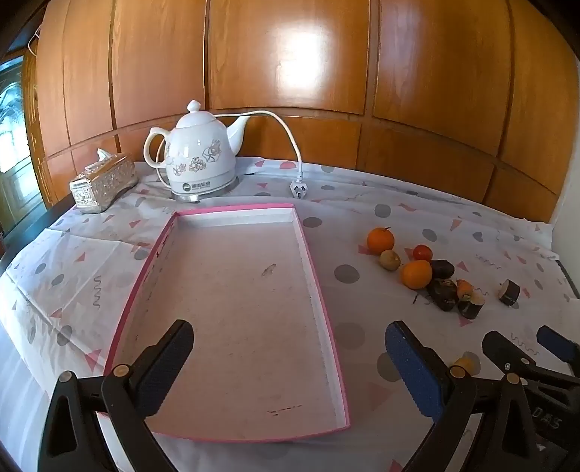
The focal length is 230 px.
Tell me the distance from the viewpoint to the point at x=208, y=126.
Approximately 37.3 centimeters.

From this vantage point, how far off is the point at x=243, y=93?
Approximately 45.3 centimeters.

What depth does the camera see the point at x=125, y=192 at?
Approximately 46.9 centimeters.

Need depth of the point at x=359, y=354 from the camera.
Approximately 17.6 centimeters.

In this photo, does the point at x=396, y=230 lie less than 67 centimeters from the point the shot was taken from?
Yes.

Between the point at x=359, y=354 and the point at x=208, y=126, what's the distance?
Approximately 42.1 centimeters.

